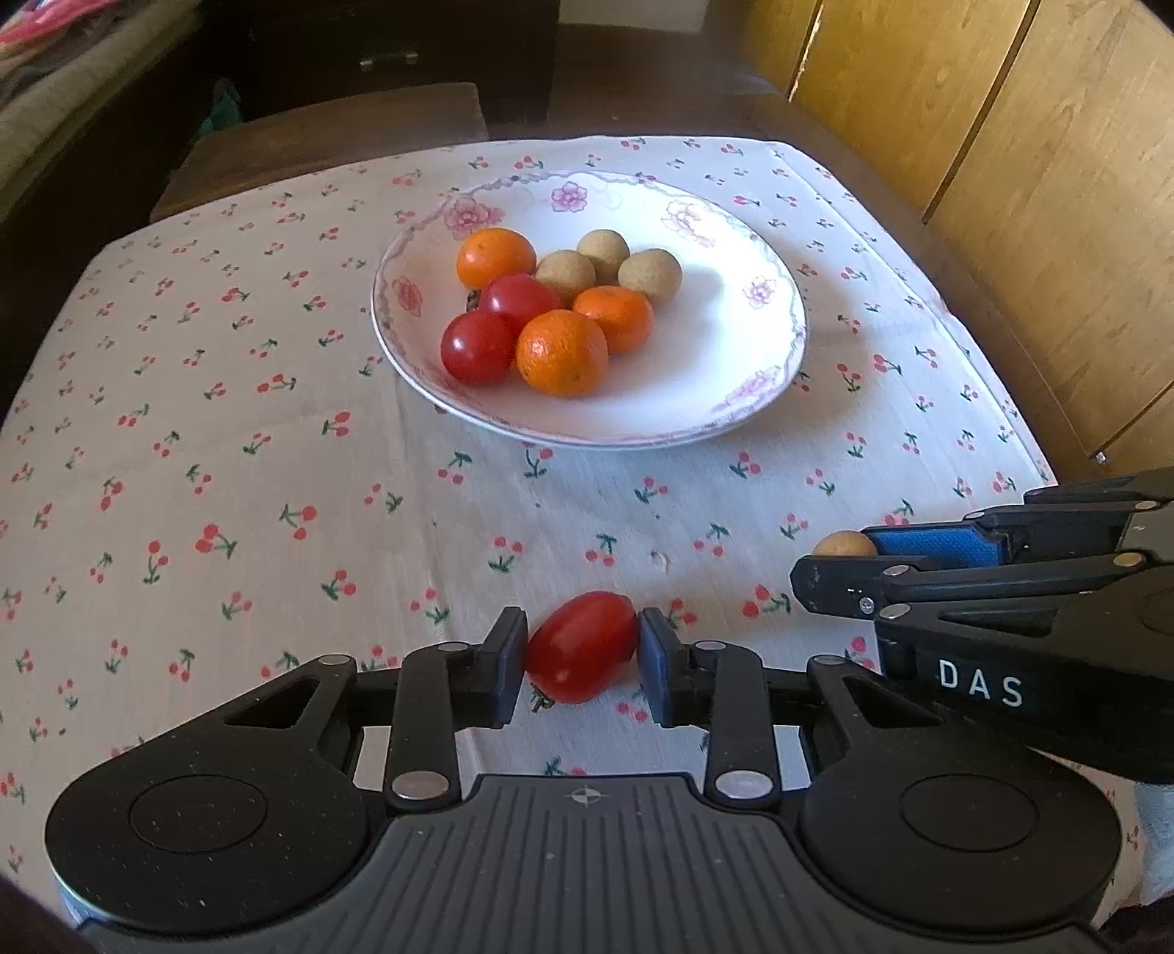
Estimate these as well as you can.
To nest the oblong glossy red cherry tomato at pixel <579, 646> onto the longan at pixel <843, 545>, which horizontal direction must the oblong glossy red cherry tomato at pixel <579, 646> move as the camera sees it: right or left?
right

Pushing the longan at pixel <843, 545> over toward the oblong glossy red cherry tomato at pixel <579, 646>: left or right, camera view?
left

